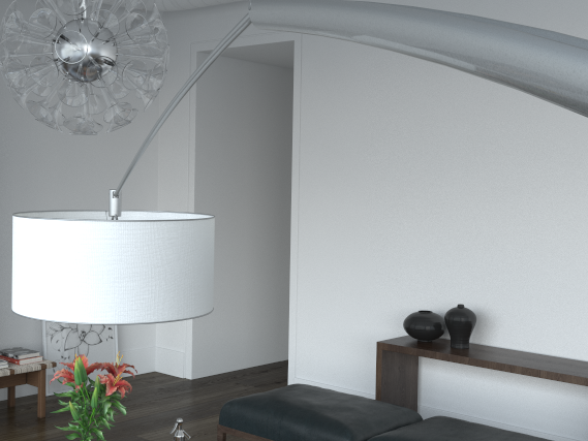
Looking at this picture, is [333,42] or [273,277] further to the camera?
[273,277]

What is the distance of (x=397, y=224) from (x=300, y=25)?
500cm

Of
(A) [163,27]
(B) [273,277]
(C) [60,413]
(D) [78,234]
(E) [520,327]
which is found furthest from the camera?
(B) [273,277]

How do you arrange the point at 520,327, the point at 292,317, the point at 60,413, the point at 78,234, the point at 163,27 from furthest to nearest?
1. the point at 292,317
2. the point at 60,413
3. the point at 520,327
4. the point at 163,27
5. the point at 78,234

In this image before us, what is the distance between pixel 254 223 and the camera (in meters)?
7.29

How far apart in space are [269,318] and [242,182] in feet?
3.81

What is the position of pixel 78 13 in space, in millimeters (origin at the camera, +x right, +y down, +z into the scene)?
(-644, -617, 2682)

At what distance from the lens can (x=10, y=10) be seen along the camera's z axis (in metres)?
2.89

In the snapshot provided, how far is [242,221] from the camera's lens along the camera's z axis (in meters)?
7.18

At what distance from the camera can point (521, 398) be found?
202 inches

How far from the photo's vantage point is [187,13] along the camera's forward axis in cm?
675

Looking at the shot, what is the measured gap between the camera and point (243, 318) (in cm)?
724

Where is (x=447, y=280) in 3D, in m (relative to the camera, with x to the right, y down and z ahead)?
(0.89, 0.35, 5.40)

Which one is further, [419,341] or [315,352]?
[315,352]

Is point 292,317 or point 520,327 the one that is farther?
point 292,317

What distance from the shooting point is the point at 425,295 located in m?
5.50

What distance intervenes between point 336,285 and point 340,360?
482mm

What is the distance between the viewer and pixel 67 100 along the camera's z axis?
276 cm

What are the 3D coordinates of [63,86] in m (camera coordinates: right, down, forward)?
(-0.70, -0.41, 2.73)

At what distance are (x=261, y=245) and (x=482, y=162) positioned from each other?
2.56m

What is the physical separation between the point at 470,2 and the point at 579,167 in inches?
44.7

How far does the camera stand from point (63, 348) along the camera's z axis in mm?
6323

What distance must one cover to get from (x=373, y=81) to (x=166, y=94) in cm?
191
